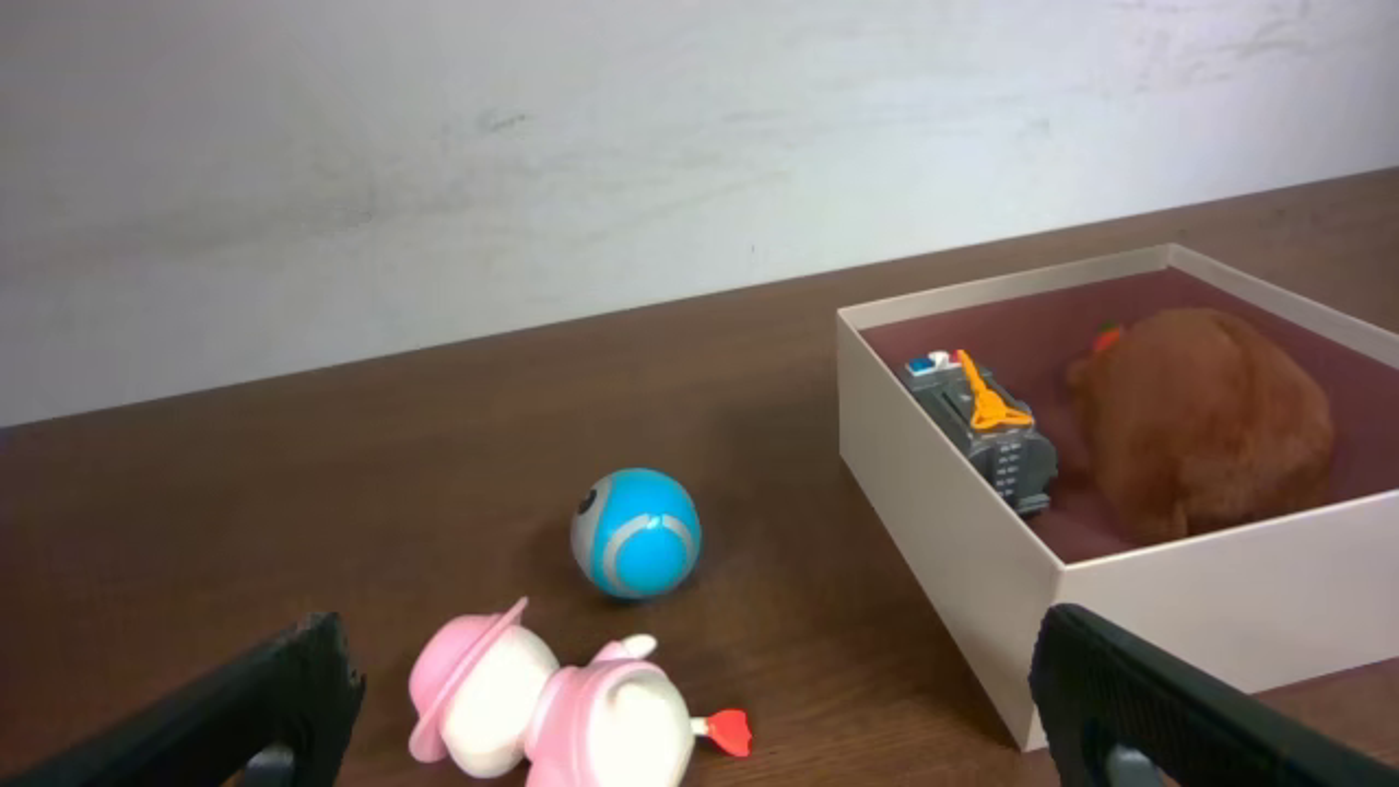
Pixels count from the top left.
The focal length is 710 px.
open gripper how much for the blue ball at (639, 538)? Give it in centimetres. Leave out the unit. 5.6
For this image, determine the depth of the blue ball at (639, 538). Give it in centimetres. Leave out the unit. 30.4
